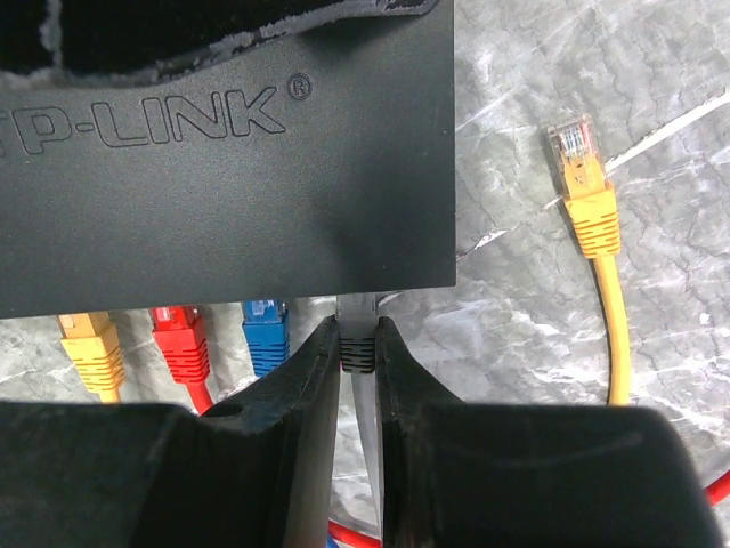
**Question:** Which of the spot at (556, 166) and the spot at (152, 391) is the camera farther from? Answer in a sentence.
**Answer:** Measured from the camera, the farther of the spot at (556, 166) and the spot at (152, 391) is the spot at (152, 391).

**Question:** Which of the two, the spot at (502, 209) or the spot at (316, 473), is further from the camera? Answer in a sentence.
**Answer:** Comparing how far the spot at (502, 209) and the spot at (316, 473) are from the camera, the farther is the spot at (502, 209).

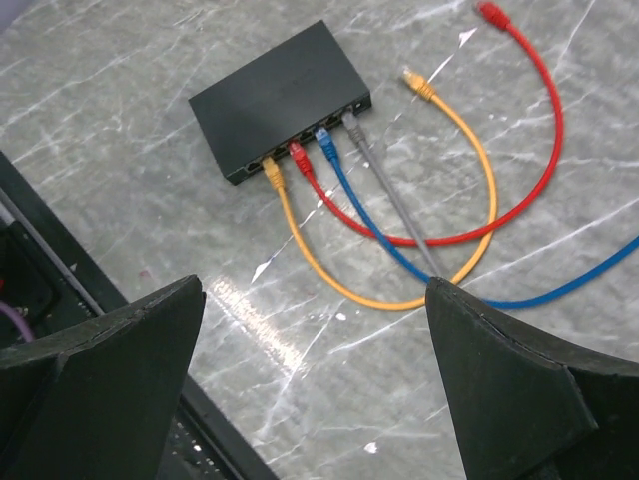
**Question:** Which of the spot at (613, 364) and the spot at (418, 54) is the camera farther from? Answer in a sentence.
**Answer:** Measured from the camera, the farther of the spot at (613, 364) and the spot at (418, 54) is the spot at (418, 54).

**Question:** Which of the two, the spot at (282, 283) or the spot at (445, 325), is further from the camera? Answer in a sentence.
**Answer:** Comparing how far the spot at (282, 283) and the spot at (445, 325) are from the camera, the farther is the spot at (282, 283).

